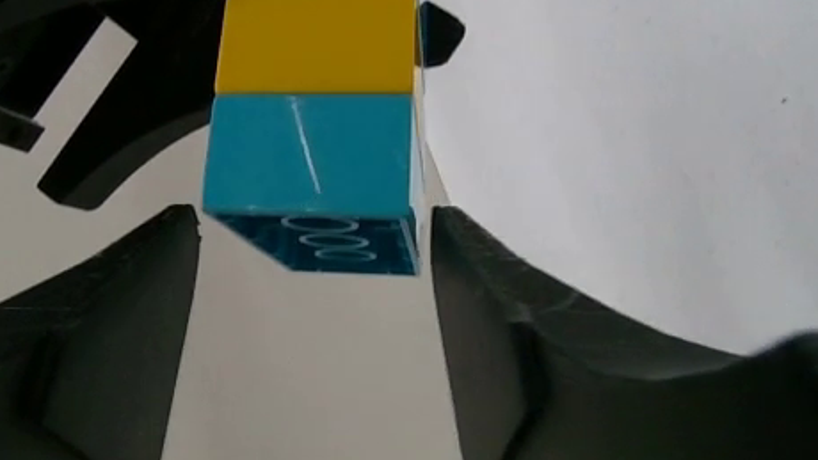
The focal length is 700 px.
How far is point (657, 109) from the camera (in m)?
0.357
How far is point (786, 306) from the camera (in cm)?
30.3
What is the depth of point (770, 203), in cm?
29.9
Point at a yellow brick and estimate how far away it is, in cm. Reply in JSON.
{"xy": [313, 38], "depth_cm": 11.0}
